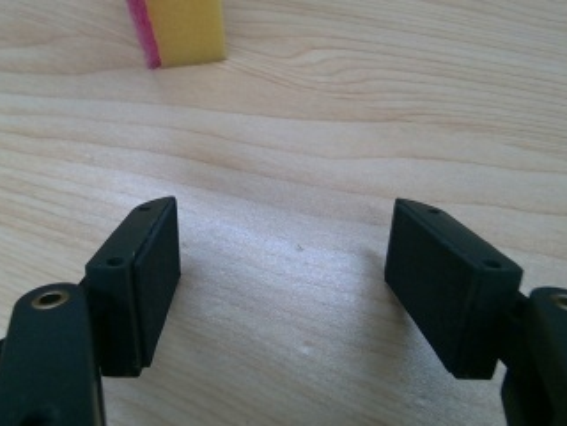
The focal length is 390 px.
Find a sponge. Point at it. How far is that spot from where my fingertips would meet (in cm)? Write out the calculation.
Where the fingertips would meet: pixel (283, 235), depth ≈ 11.2 cm
Sponge: pixel (179, 23), depth ≈ 13.4 cm
Ahead = object depth − fingertip depth = 13.4 − 11.2 = 2.2 cm
Right of the fingertips ≈ -3.4 cm
Down from the fingertips ≈ -7.3 cm
Total distance = √(ahead² + right² + down²) = √(2.2² + (-3.4)² + (-7.3)²) = 8.3 cm
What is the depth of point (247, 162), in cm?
12.8
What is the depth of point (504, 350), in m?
0.067
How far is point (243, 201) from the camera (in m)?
0.121
